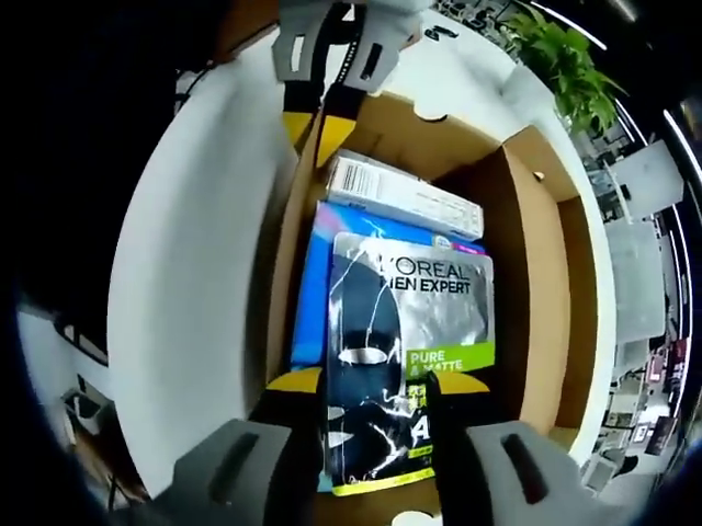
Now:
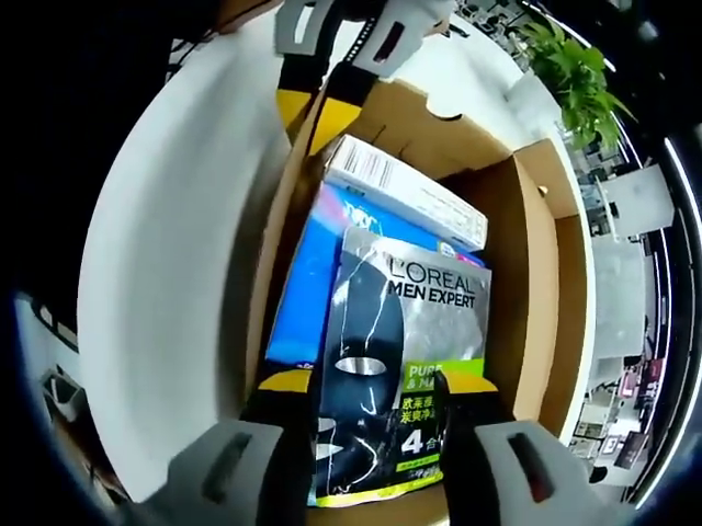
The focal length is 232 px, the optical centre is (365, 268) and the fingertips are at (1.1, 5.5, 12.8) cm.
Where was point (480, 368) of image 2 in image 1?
[490, 350]
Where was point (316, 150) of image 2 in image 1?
[322, 162]
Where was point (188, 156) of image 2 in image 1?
[207, 174]
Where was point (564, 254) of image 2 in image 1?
[569, 236]
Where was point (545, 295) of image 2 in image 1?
[551, 276]
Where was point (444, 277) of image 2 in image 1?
[435, 267]
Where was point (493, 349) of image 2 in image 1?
[501, 330]
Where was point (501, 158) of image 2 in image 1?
[492, 150]
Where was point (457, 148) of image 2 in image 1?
[450, 146]
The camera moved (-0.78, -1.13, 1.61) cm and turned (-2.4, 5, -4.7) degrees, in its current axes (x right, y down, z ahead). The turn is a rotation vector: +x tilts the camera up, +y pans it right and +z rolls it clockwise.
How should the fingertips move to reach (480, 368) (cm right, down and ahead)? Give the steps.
Match in image 1: (490, 350)
Lens distortion: too large to triangulate
Depth ≈ 13.8 cm
Right of the camera ≈ 8.1 cm
Down from the camera ≈ 7.1 cm
From the fingertips = (right, down, depth) − fingertips = (8.1, 7.1, 13.8) − (1.1, 5.5, 12.8) = (7.0, 1.6, 1.0) cm
Is that point where the fingertips would close? no
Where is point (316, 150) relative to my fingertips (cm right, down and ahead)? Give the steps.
Match in image 1: (322, 162)
Lens distortion: too large to triangulate
Depth ≈ 13.9 cm
Right of the camera ≈ -3.3 cm
Down from the camera ≈ -7.9 cm
From the fingertips = (right, down, depth) − fingertips = (-3.3, -7.9, 13.9) − (1.1, 5.5, 12.8) = (-4.4, -13.4, 1.1) cm
Is that point where the fingertips would close? no
